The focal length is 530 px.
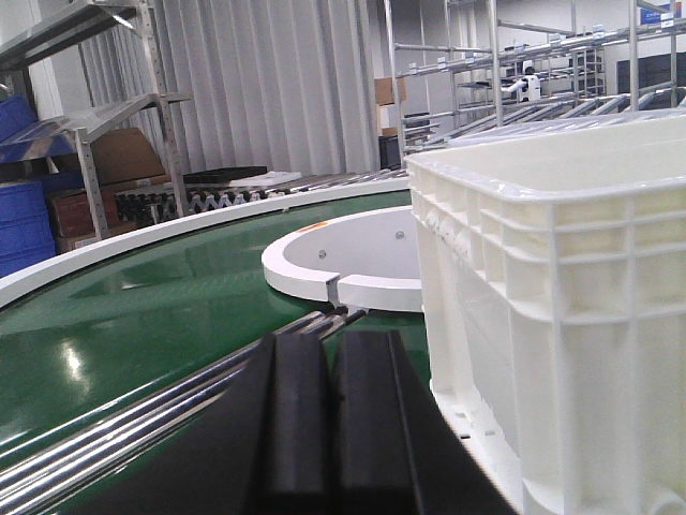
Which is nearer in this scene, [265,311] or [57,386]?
[57,386]

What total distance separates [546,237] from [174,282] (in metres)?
0.891

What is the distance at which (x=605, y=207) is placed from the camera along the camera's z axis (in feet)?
0.681

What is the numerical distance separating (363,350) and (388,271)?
1146 mm

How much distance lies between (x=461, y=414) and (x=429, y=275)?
119 mm

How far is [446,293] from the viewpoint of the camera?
18.07 inches

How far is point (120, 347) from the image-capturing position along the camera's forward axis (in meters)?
0.722

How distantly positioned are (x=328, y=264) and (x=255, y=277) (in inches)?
9.60

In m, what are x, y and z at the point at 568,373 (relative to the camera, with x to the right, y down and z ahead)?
(0.106, 0.063, 0.243)

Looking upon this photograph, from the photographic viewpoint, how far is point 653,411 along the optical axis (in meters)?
0.242

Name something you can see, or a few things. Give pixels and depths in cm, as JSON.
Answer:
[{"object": "green belt", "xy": [160, 312], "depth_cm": 84.2}, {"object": "crate", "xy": [558, 323], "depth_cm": 23.0}]

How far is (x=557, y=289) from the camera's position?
0.223 metres

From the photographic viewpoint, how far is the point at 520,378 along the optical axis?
0.276m

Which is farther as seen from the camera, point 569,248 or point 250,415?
point 569,248

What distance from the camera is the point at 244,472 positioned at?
71mm

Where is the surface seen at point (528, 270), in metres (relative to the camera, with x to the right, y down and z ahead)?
(0.086, 0.016, 0.234)

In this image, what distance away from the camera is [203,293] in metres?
0.920

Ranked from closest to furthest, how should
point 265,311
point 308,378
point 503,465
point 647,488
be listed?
point 308,378 → point 647,488 → point 503,465 → point 265,311
